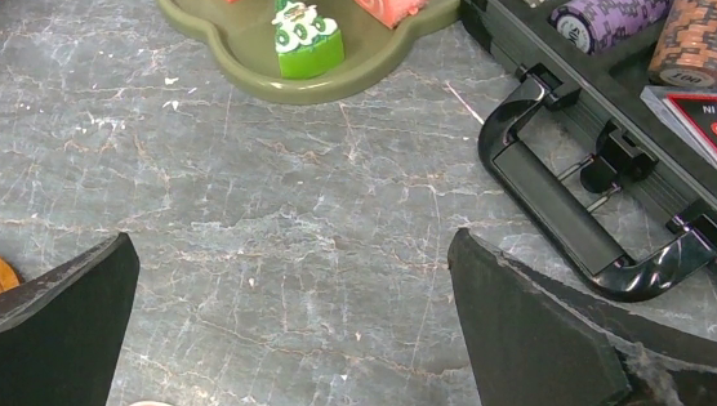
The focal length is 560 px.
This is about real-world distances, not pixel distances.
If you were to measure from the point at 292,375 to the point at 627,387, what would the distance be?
260 mm

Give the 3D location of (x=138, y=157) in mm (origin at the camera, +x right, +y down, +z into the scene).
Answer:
(-159, -33, 388)

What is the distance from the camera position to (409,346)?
0.32 m

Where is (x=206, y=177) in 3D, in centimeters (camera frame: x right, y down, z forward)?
(-10.5, -1.8, 37.7)

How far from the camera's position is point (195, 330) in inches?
12.91

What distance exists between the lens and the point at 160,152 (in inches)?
15.29

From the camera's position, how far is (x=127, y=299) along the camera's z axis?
138mm

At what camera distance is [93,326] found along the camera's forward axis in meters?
0.11

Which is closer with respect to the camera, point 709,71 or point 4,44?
point 709,71

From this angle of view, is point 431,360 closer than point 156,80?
Yes

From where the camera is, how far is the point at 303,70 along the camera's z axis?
15.53 inches

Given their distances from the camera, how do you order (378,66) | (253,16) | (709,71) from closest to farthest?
(709,71), (378,66), (253,16)

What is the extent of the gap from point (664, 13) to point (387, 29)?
17.8 cm

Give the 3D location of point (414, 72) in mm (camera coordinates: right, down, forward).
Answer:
(40, -95, 410)

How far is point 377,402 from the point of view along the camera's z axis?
12.07 inches

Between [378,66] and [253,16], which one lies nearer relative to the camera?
[378,66]

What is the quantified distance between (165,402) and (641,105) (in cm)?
31.4

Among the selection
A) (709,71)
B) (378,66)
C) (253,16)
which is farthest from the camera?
(253,16)

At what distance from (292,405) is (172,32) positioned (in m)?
0.31

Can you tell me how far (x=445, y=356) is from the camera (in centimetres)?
31.7

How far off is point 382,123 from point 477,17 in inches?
3.89

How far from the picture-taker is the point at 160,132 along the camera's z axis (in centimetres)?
39.7

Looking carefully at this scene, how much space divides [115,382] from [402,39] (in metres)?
0.30
